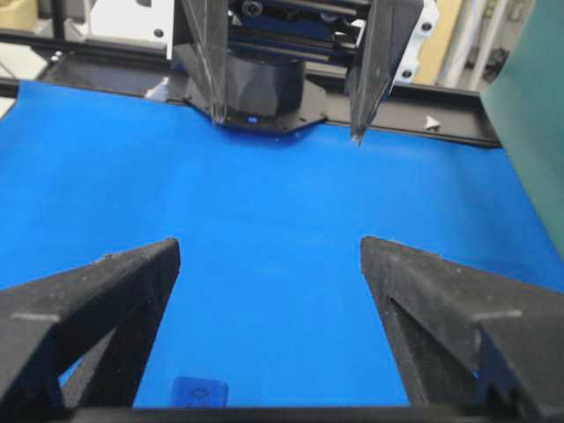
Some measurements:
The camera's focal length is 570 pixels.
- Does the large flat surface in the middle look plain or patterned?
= Plain, with no bold pattern
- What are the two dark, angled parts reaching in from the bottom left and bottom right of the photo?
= They are the fingers of the gripper that the camera is mounted on.
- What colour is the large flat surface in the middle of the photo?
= Bright blue
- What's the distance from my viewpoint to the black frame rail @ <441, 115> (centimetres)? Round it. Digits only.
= 85
